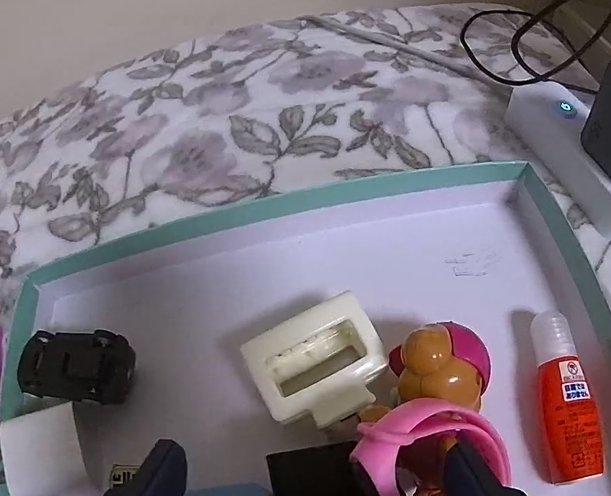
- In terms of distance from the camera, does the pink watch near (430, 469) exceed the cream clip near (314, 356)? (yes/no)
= No.
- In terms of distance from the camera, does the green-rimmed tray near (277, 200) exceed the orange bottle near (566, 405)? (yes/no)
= Yes.
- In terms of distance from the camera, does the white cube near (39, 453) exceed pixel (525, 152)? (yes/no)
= No.
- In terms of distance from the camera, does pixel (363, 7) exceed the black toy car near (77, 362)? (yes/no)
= Yes.
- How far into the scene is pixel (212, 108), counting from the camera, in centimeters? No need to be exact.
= 31
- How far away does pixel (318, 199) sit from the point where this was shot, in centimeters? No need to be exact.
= 21
